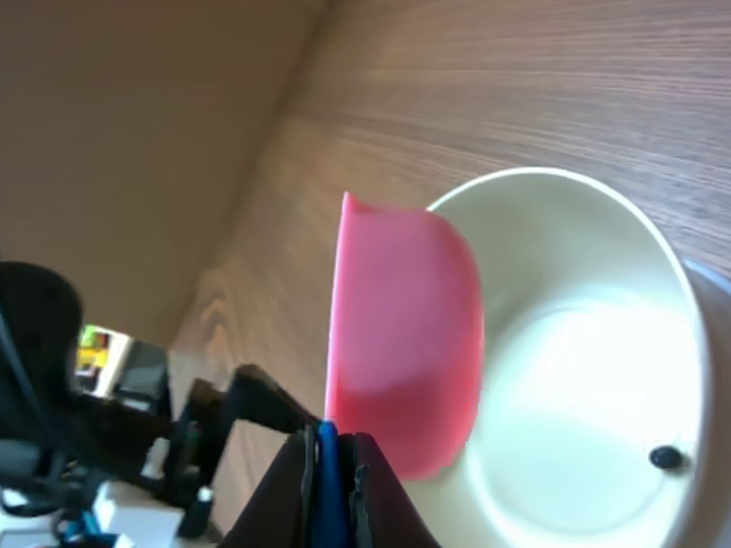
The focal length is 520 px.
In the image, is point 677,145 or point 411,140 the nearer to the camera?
point 677,145

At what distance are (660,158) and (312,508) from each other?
265 millimetres

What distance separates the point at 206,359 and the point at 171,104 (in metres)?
0.41

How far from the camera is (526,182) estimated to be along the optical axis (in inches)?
7.79

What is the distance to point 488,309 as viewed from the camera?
0.854 feet

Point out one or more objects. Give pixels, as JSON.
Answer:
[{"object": "pink scoop", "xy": [410, 341]}]

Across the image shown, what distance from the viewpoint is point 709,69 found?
0.26 metres

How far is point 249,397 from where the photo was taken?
26.4 cm

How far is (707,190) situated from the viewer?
0.801ft

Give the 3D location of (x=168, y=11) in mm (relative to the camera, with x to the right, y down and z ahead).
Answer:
(-297, -395, 751)

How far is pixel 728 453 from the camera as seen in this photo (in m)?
0.16

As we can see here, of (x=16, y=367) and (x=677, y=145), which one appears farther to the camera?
(x=677, y=145)

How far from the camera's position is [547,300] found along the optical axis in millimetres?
242

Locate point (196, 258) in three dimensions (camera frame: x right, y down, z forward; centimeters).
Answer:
(-31.0, -2.8, 92.9)

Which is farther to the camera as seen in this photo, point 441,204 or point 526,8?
point 526,8

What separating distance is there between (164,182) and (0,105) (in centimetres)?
25.8

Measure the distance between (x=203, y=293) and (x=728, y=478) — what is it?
0.84m

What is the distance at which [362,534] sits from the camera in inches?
2.52
